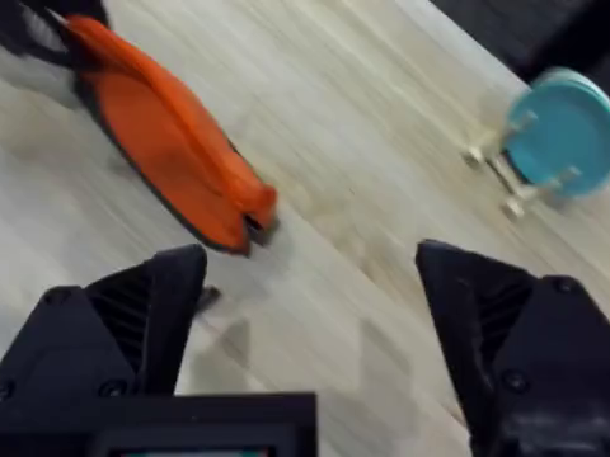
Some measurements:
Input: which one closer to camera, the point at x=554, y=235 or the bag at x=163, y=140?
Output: the bag at x=163, y=140
